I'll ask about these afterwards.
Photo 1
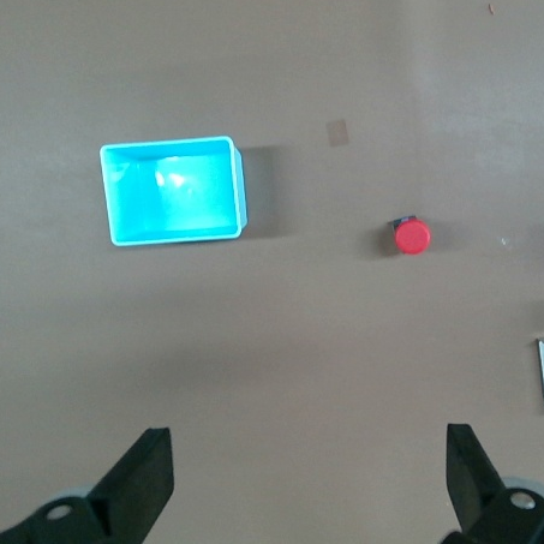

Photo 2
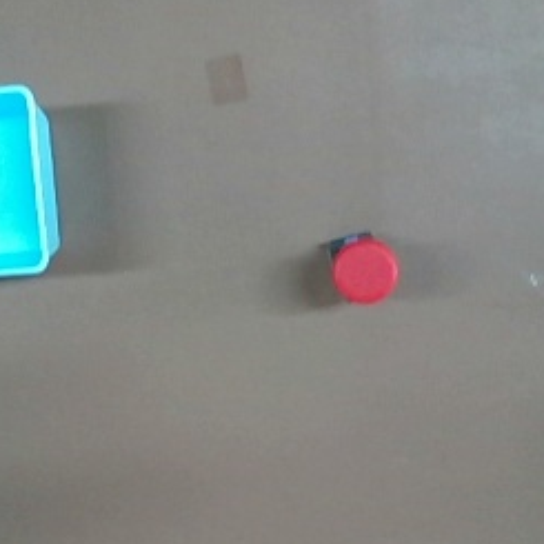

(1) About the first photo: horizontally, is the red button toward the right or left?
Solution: right
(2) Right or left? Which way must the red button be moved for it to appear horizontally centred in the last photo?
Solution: left
